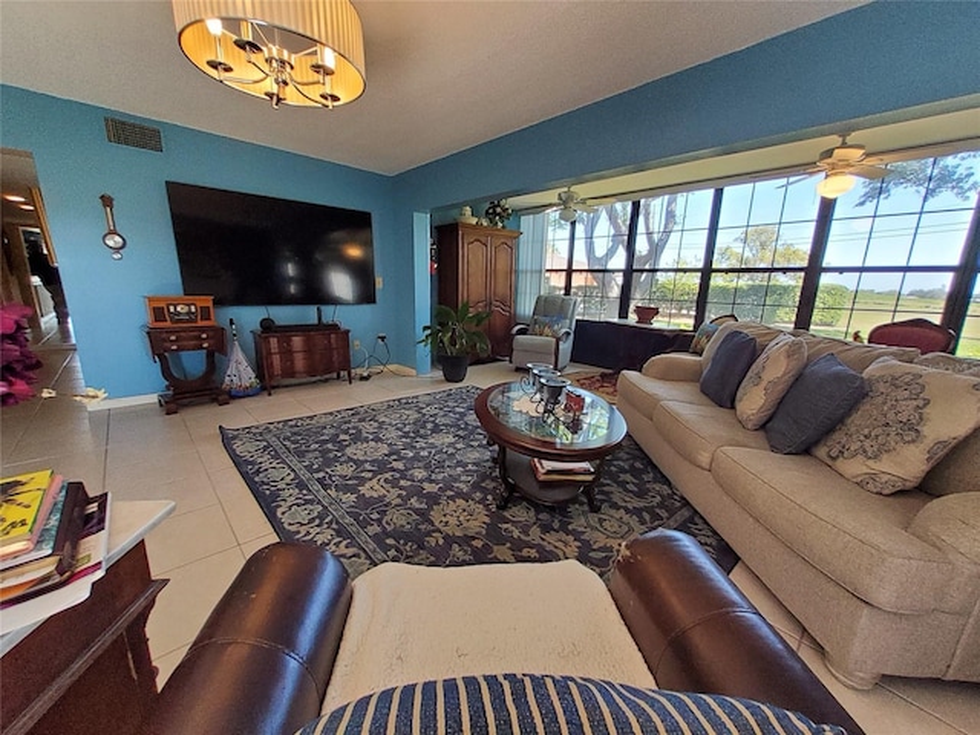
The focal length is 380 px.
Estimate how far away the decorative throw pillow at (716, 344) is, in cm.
276.1
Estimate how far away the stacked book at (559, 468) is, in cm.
191.8
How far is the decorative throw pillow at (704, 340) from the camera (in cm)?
337.4
